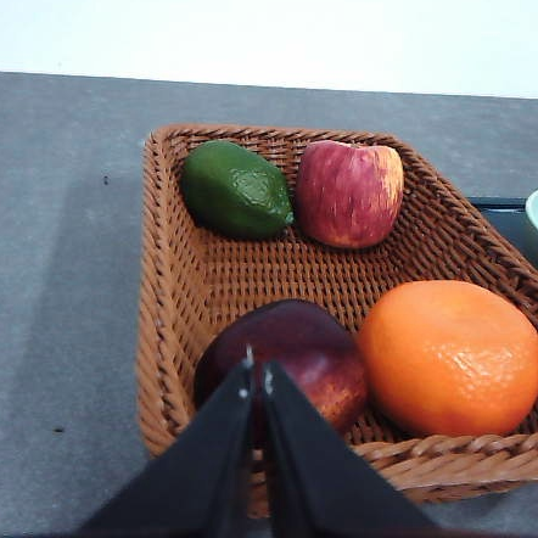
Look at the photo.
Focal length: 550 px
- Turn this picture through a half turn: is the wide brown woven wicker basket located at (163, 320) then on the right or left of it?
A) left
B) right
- B) right
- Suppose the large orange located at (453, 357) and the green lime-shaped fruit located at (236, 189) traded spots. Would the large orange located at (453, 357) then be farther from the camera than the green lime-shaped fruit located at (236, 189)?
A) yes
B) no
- A) yes
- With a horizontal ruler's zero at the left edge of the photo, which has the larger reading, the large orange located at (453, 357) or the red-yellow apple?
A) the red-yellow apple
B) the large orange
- B) the large orange
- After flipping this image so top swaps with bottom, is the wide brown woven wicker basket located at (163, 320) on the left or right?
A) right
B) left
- B) left
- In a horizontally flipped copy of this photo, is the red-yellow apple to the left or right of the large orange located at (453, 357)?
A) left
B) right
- B) right
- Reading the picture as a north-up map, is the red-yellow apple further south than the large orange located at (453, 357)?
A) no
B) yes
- A) no
